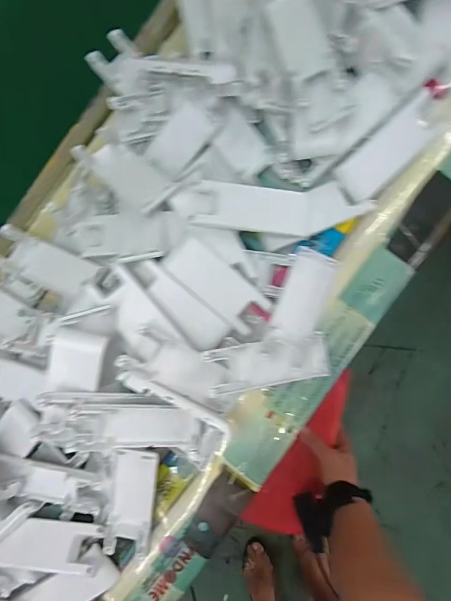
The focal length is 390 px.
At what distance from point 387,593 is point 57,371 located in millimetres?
377

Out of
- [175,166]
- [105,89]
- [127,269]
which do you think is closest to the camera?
[127,269]

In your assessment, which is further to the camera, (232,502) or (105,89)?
(105,89)

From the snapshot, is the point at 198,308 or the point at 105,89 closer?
the point at 198,308

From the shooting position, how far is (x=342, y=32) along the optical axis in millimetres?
321

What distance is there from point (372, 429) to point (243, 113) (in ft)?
2.893

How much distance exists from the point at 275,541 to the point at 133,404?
3.028 feet

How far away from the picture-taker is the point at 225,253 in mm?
337

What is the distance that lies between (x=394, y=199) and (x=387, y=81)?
9.3 centimetres

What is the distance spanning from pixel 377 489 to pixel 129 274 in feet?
3.131

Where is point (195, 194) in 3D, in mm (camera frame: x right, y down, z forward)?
(-26, -91, 337)

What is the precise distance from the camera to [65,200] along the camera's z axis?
38.1 centimetres

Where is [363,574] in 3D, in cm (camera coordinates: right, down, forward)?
(14.4, 28.6, 39.2)

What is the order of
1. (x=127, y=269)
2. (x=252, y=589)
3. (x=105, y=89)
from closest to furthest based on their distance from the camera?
(x=127, y=269) → (x=105, y=89) → (x=252, y=589)

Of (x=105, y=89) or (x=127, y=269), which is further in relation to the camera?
(x=105, y=89)

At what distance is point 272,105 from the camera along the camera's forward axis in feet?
1.106

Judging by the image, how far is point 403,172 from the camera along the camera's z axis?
0.345 meters

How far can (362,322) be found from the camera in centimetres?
34.4

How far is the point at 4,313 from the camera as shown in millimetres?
361

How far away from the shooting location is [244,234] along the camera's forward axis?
367 mm

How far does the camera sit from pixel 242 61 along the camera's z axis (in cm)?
32.9

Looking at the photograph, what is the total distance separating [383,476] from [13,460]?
0.938 meters

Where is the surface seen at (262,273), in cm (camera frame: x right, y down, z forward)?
(3.4, -2.4, 34.9)
